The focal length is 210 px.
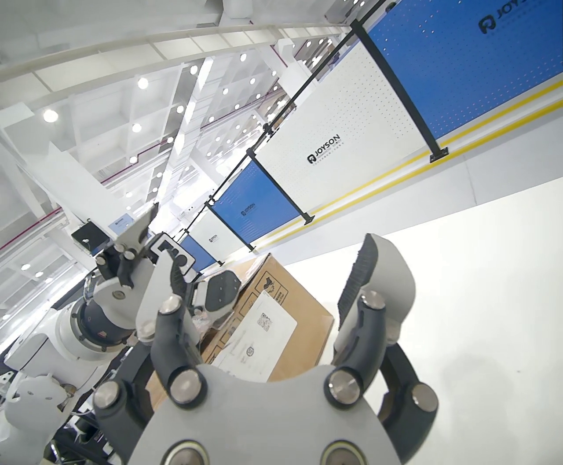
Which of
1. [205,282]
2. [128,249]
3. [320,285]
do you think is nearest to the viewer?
[128,249]

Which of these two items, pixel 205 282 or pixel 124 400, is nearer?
pixel 124 400

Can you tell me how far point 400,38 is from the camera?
1.323 metres

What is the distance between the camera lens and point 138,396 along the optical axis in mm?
68

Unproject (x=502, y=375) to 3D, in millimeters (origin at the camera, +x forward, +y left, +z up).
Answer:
(165, -193, -119)

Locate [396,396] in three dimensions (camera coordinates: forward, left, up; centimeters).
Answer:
(7.2, -4.2, -5.6)

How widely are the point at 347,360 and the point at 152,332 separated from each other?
67 mm

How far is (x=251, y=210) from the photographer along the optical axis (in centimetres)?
310.7

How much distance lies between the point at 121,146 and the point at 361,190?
17.261 ft

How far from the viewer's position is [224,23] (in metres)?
4.456

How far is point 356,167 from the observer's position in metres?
2.076

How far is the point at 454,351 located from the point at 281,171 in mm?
2410

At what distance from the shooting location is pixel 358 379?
6.1 centimetres

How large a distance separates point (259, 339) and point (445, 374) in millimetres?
200

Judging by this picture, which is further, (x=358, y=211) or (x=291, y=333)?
(x=358, y=211)

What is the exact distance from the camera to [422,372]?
21.6cm

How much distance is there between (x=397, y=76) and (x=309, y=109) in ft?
2.377

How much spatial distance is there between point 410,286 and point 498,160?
1.731 m

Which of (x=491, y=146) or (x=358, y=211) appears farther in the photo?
(x=358, y=211)

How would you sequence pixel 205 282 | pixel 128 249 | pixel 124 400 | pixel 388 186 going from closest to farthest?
pixel 124 400
pixel 128 249
pixel 205 282
pixel 388 186

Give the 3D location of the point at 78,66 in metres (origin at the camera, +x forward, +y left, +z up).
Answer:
(2.901, 2.957, 2.534)

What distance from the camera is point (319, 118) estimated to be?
190.1cm

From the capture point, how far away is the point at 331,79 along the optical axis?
1.664m
